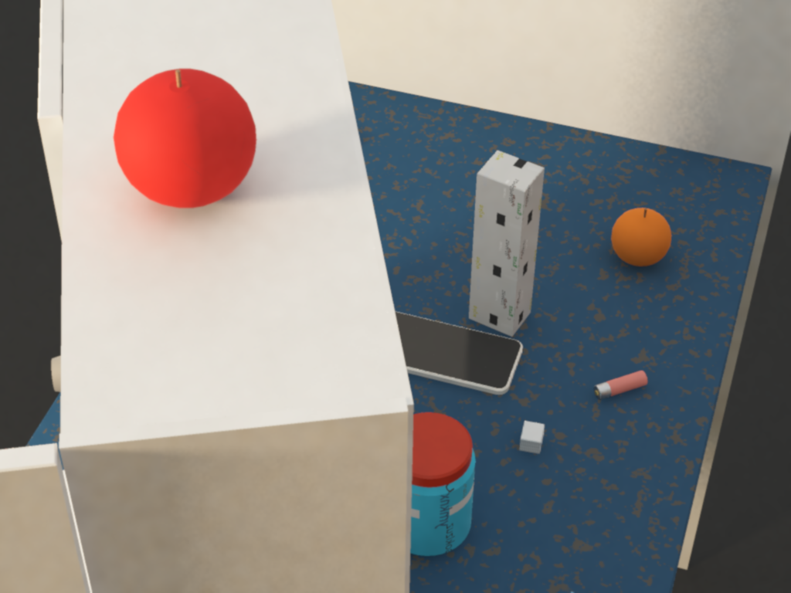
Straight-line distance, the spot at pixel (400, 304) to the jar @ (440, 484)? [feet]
That's roughly 1.0 feet.
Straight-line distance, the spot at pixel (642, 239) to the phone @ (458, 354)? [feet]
That's roughly 0.7 feet.
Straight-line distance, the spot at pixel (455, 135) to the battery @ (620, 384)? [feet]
That's roughly 1.3 feet.
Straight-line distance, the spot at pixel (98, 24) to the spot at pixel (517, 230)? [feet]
That's roughly 1.7 feet.
